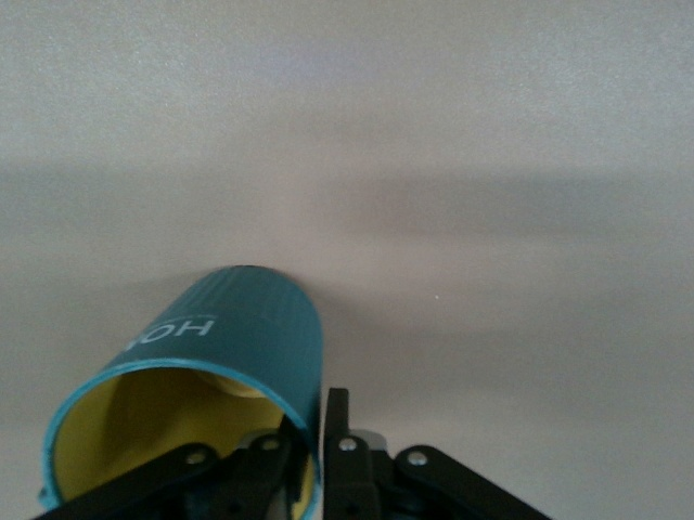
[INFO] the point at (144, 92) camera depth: 17.8 centimeters
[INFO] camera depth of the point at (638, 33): 17.6 centimeters
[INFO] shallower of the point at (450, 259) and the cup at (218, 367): The cup at (218, 367)
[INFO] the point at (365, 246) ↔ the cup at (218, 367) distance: 9.9 centimeters
